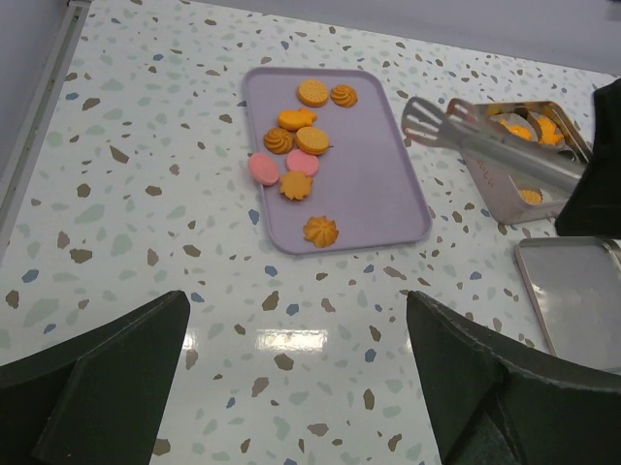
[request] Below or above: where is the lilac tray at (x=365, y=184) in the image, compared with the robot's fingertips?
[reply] above
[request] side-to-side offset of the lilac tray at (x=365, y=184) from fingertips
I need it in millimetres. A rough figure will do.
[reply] 77 millimetres to the right
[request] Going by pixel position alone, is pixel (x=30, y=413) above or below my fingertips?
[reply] below
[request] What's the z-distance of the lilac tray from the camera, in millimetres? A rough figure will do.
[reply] 520 millimetres
